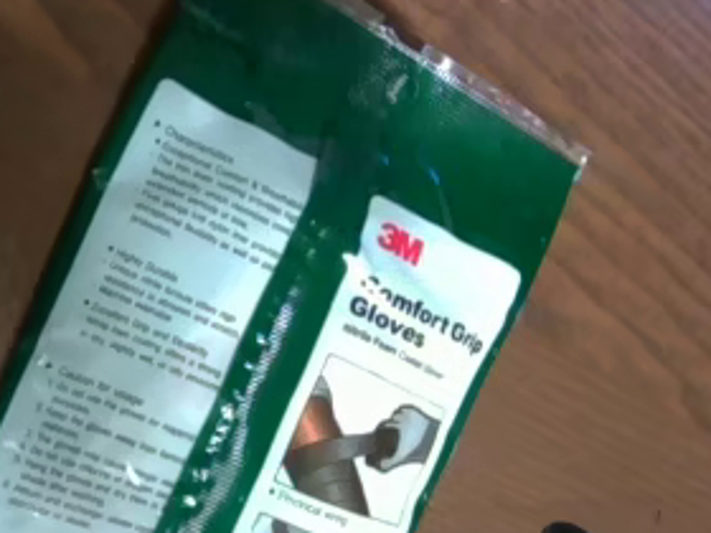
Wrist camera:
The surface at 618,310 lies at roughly 311 millimetres from the camera.
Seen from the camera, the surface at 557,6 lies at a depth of 286 millimetres.
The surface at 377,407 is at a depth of 246 millimetres.
